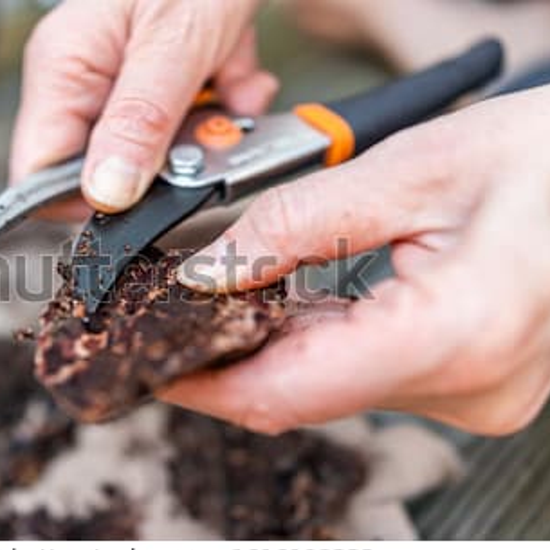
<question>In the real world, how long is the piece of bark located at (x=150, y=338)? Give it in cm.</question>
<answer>~9.3 centimeters</answer>
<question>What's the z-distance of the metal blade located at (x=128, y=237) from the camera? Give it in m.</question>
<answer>~0.435 meters</answer>
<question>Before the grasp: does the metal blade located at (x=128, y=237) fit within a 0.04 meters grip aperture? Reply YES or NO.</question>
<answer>YES</answer>
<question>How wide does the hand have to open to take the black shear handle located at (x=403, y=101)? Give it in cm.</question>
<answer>~1.7 centimeters</answer>
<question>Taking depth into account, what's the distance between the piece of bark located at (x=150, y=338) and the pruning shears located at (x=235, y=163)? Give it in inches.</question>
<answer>~3.8 inches</answer>
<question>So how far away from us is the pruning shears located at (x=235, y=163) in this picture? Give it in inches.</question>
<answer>~18.3 inches</answer>
